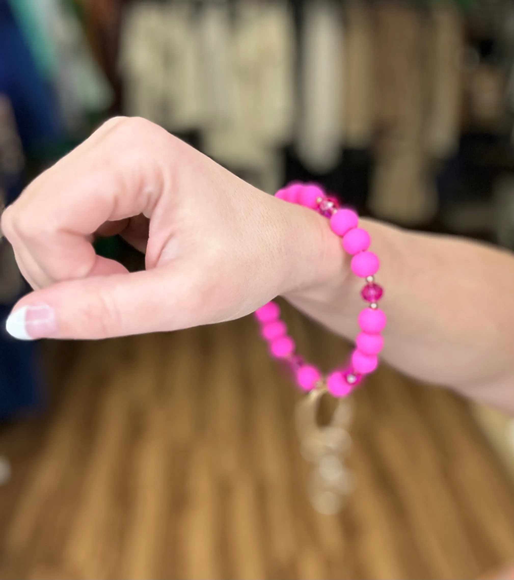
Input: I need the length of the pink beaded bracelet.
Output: Best guess, 0.082 m.
